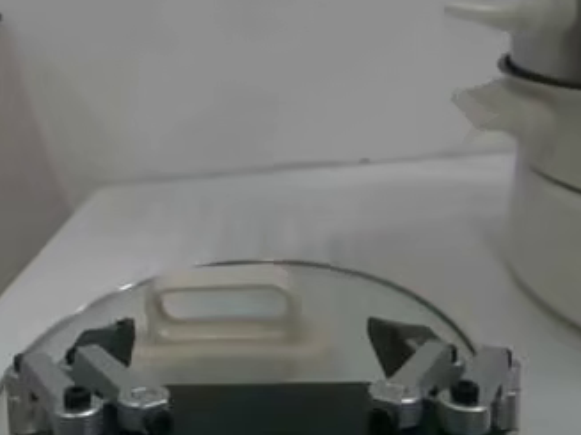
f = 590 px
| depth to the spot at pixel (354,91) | 0.669 meters. |
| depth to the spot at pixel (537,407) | 0.310 meters. |
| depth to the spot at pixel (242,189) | 0.649 meters. |
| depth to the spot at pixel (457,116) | 0.682 meters. |
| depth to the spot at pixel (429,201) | 0.574 meters. |
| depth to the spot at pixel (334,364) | 0.349 meters. |
